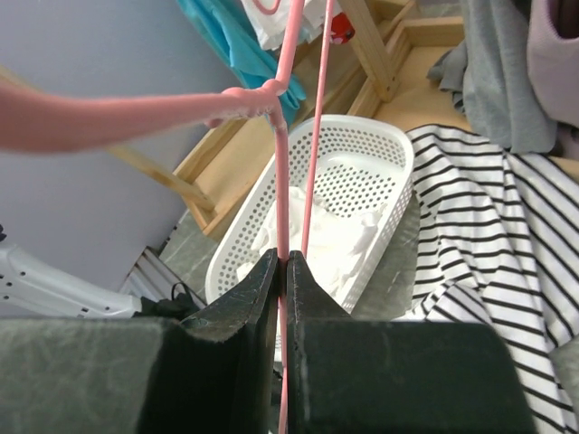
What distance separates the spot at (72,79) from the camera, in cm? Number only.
62.9

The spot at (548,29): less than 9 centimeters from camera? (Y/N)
N

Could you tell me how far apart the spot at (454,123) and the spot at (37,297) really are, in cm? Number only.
62.2

